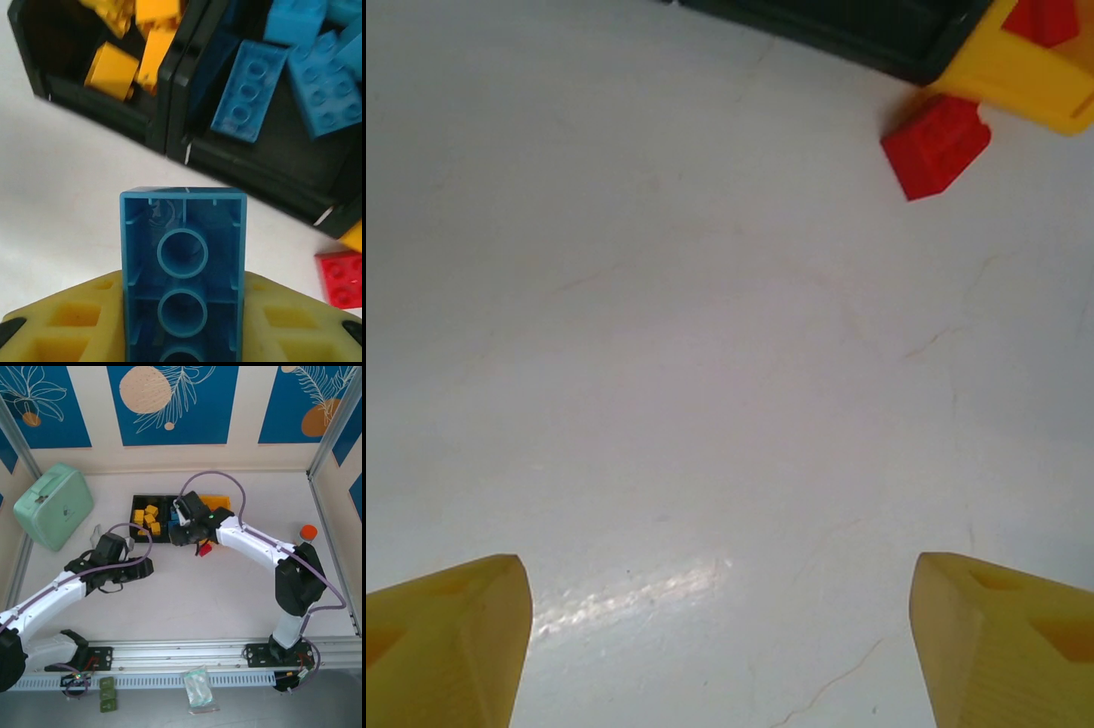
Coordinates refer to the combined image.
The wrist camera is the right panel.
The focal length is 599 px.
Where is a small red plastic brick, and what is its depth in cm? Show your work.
Pixel: (936, 147)
Edge pixels: (897, 177), (978, 111)
Apparent size = sqrt((978 - 897)**2 + (177 - 111)**2) = 104 px
Actual size ~ 5.0 cm
Depth = focal length * actual size / apparent size = 599 * 5.0 / 104 = 28.8 cm
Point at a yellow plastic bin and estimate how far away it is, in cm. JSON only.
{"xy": [1029, 76], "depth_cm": 26.5}
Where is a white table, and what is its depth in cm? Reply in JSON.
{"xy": [603, 334], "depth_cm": 20.1}
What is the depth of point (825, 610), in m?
0.258
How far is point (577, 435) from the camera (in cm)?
19.7
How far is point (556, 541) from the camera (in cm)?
19.4
